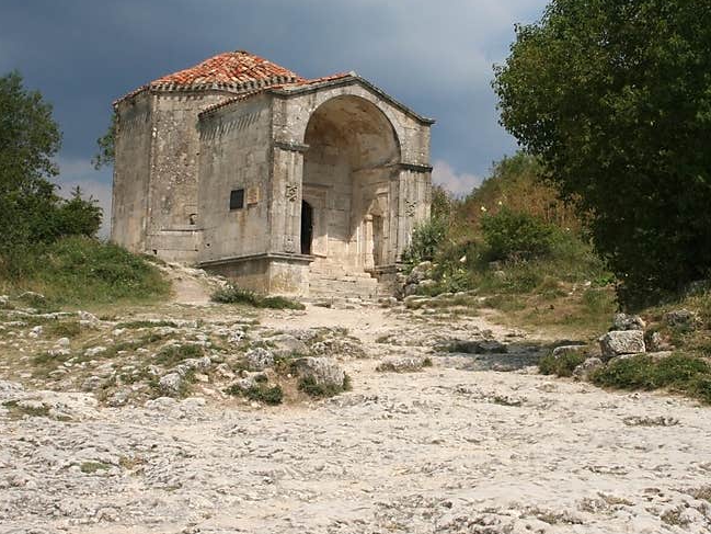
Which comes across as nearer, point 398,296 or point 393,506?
point 393,506

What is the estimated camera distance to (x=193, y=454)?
7457 millimetres

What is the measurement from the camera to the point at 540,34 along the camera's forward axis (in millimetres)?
14915

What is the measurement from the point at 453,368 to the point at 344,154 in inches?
570

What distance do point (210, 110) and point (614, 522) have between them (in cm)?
2028

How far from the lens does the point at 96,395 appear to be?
977 centimetres

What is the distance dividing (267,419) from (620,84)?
703 centimetres

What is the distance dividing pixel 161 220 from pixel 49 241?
311 centimetres

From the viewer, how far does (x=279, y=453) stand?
755 cm

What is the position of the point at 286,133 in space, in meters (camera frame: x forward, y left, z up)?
(22.34, 1.60, 3.11)

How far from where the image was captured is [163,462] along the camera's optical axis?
7168mm

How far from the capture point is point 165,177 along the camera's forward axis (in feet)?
80.3

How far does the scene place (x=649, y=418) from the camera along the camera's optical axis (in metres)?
8.41

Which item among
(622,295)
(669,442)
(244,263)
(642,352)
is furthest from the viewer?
(244,263)

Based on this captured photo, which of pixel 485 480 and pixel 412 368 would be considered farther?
pixel 412 368

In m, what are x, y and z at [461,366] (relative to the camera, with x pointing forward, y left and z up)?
(12.28, -1.38, -1.29)

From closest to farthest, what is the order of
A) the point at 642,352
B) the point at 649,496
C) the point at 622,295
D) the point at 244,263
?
the point at 649,496 → the point at 642,352 → the point at 622,295 → the point at 244,263

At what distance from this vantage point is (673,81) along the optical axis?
11313 millimetres

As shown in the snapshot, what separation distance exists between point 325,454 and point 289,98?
52.2ft

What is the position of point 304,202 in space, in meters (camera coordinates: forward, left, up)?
(25.33, 1.36, 1.71)

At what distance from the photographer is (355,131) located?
25.3 m

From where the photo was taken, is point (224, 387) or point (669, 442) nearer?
point (669, 442)

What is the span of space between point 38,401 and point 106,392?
0.76m
